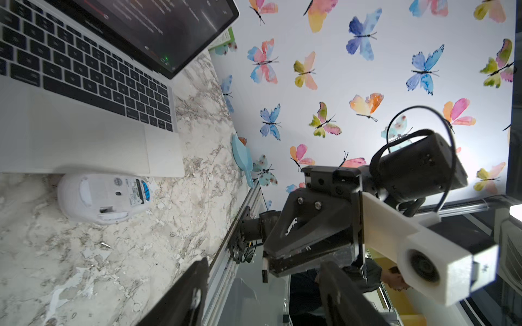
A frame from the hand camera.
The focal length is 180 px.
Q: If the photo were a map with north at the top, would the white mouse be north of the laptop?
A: no
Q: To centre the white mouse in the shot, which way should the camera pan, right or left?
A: left
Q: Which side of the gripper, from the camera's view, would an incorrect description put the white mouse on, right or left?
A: right
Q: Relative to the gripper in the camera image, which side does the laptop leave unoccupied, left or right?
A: right
